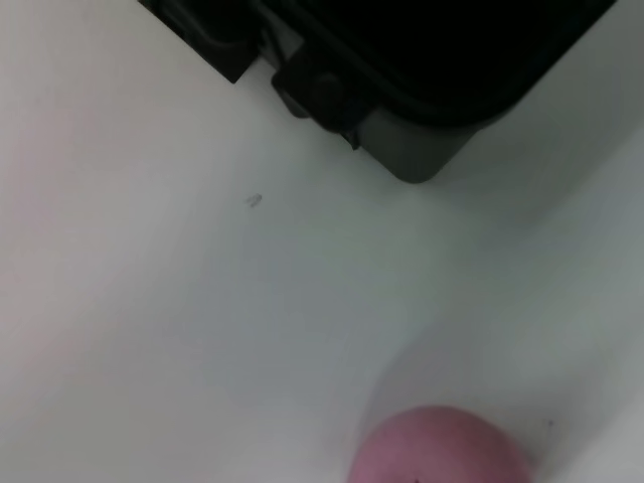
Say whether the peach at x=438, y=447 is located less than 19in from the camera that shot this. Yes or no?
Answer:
yes
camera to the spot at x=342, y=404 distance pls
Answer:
About 8.6in from the camera.
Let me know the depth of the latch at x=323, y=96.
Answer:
I'd say 4.9in.
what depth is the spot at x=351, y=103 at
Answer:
Approximately 4.9in.
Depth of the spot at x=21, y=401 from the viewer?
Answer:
Depth: 9.0in.
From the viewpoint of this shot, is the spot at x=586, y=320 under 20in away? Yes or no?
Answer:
yes
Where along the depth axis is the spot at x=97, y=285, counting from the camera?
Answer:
About 9.0in from the camera.
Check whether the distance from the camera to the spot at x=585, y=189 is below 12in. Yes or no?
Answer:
yes
